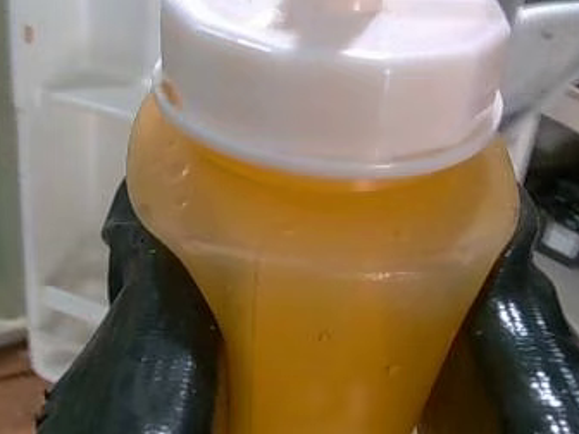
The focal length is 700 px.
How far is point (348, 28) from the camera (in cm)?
6.0
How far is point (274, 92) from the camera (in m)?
0.059
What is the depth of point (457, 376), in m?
0.069
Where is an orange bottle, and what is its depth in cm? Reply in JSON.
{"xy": [321, 167], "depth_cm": 6.0}
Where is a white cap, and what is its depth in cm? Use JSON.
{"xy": [321, 61], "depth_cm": 5.7}
